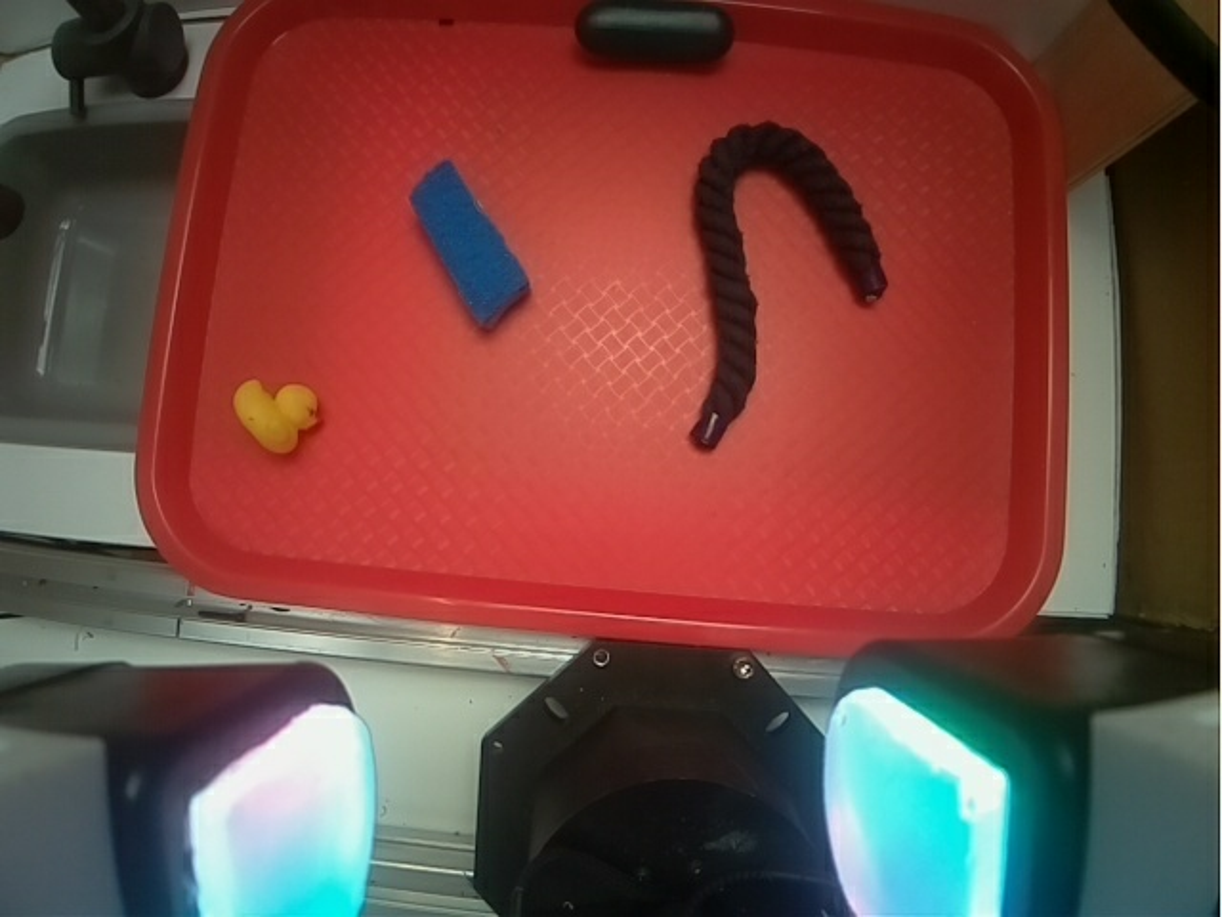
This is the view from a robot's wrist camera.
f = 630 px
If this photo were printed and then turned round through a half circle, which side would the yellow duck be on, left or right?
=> right
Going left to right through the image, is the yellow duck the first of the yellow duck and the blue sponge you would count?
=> yes
